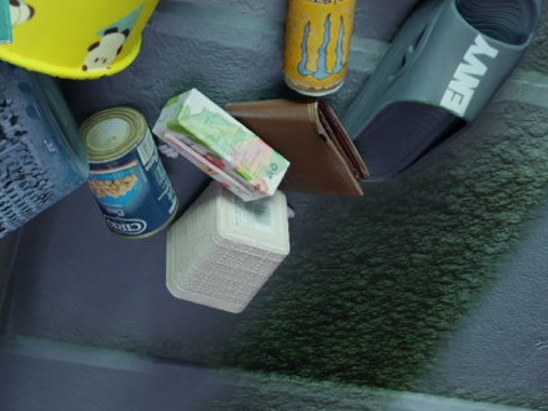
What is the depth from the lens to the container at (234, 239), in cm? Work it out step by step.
Edge pixels: (215, 181), (216, 309)
Real size across the line of sight ≈ 12.8 cm
Size in pixels = √((216 - 215)² + (309 - 181)²) = 128 px
Focal length ≈ 1150 px
Distance from the camera = focal length · real size / size in pixels = 1150 · 12.8 / 128 = 115.0 cm
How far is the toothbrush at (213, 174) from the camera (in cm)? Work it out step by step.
Edge pixels: (157, 150), (263, 201)
Real size across the line of sight ≈ 11.8 cm
Size in pixels = √((263 - 157)² + (201 - 150)²) = 118 px
Distance from the camera = focal length · real size / size in pixels = 1150 · 11.8 / 118 = 115.0 cm
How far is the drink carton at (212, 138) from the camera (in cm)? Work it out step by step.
Edge pixels: (164, 104), (278, 188)
Real size across the line of sight ≈ 13.2 cm
Size in pixels = √((278 - 164)² + (188 - 104)²) = 142 px
Distance from the camera = focal length · real size / size in pixels = 1150 · 13.2 / 142 = 106.9 cm
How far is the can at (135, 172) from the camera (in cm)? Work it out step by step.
Edge pixels: (101, 110), (150, 236)
Real size across the line of sight ≈ 13.0 cm
Size in pixels = √((150 - 101)² + (236 - 110)²) = 135 px
Distance from the camera = focal length · real size / size in pixels = 1150 · 13.0 / 135 = 110.7 cm
